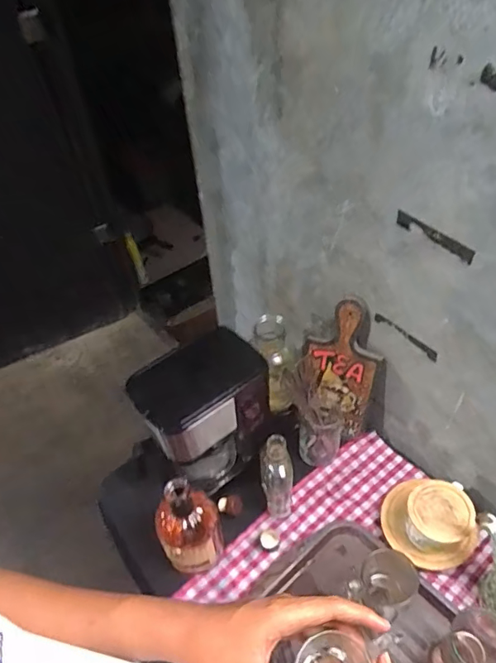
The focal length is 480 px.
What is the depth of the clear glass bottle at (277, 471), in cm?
79.5
